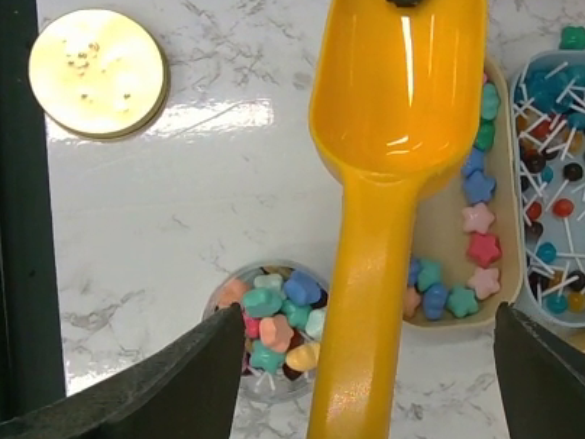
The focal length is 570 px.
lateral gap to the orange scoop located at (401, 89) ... Right 1.3 cm.
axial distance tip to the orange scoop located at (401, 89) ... 11.4 cm.
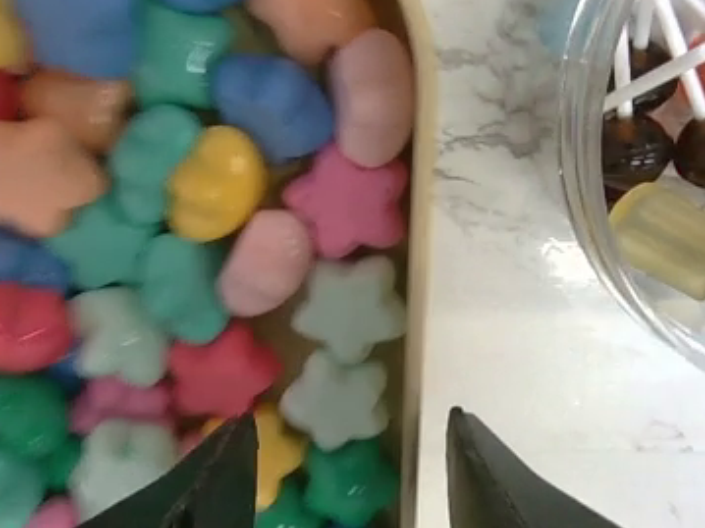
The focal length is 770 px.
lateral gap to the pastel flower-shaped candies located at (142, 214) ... Left 4.1 cm.
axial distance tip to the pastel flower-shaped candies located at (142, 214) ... 3.4 cm.
